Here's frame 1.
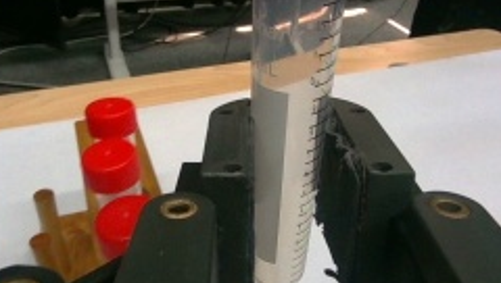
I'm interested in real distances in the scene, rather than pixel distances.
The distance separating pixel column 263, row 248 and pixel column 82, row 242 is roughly 0.207 m.
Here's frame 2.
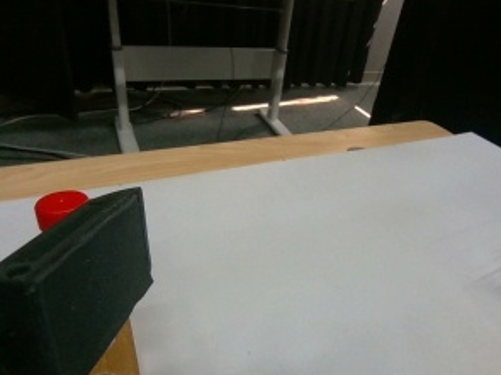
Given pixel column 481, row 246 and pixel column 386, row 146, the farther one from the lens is pixel column 386, row 146.
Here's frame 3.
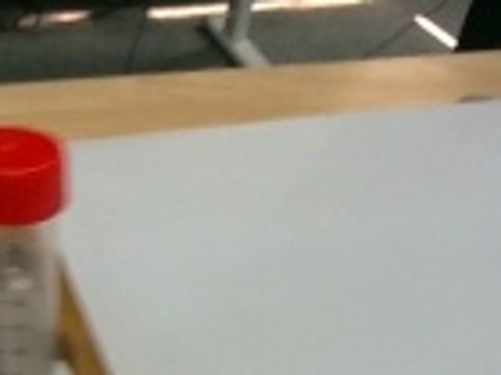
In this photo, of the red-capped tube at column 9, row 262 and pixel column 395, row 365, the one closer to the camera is the red-capped tube at column 9, row 262.
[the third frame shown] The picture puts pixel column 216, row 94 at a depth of 0.500 m.
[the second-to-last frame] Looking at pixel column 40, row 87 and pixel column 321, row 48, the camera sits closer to pixel column 40, row 87.
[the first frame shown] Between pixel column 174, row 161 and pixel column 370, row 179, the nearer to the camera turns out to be pixel column 370, row 179.
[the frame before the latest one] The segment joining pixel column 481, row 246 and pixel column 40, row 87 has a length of 1.682 m.
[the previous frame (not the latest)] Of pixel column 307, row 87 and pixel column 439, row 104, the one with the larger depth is pixel column 307, row 87.
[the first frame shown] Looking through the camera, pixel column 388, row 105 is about 0.466 m away.
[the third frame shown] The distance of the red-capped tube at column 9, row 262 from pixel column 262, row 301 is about 0.186 m.
